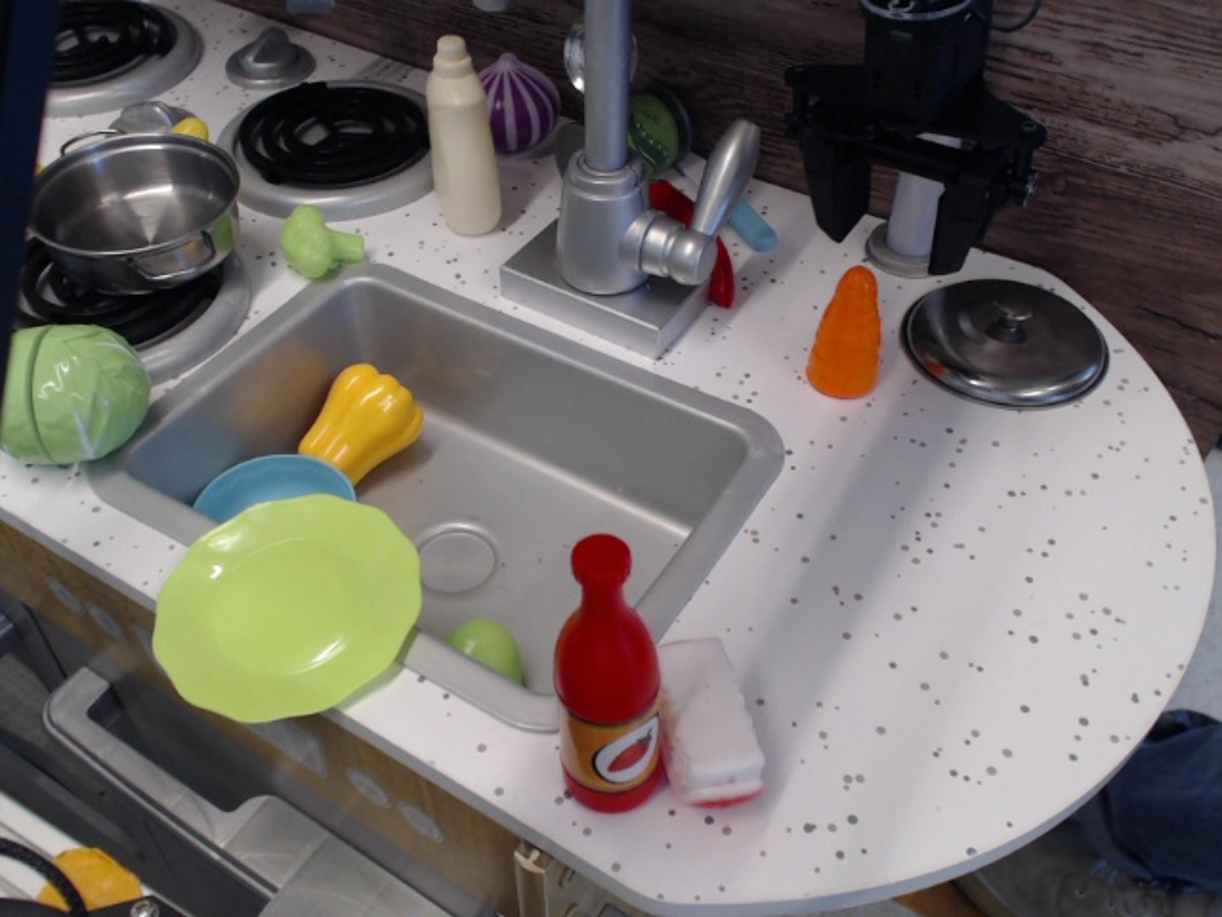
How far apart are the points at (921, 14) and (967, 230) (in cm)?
8.6
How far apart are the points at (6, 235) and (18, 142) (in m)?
0.012
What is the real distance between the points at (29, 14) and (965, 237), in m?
0.366
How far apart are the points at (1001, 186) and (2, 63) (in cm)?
36.3
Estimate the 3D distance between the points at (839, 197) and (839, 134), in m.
0.029
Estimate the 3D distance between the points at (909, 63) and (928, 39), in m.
0.013
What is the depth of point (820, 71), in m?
0.452
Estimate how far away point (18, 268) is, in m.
0.153
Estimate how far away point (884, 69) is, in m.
0.416
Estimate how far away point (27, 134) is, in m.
0.146
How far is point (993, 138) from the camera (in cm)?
41.2
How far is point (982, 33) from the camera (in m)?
0.425
